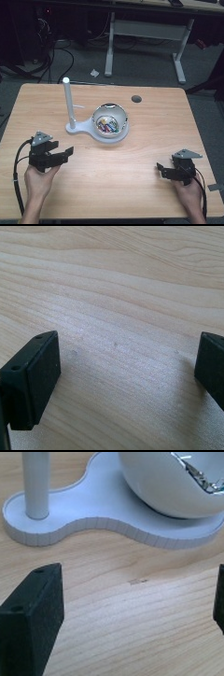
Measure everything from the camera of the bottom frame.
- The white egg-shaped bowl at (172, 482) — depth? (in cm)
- I'd say 21.4 centimeters.
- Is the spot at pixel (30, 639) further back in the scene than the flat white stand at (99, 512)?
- no
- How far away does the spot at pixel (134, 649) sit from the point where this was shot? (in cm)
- Around 19.7 centimeters.
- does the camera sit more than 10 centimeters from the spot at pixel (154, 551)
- yes
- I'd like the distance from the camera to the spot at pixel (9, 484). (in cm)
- Depth: 27.3 centimeters.
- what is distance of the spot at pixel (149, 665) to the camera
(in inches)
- Close to 7.6 inches.
